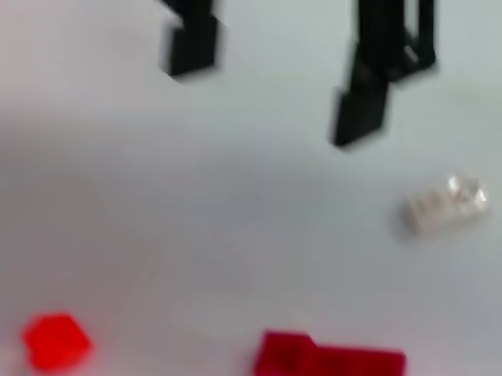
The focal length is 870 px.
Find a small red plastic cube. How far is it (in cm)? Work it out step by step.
Position in the image: (56, 343)
Endpoints: (42, 315), (68, 368)
Span in the image = √((68 − 42)² + (368 − 315)²) = 59 px
Real span ≈ 1.9 cm
Depth = focal length × real span / span in the image = 870 × 1.9 / 59 = 28.0 cm
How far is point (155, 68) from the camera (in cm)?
37.2
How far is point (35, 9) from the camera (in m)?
0.383
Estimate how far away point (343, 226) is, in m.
0.340
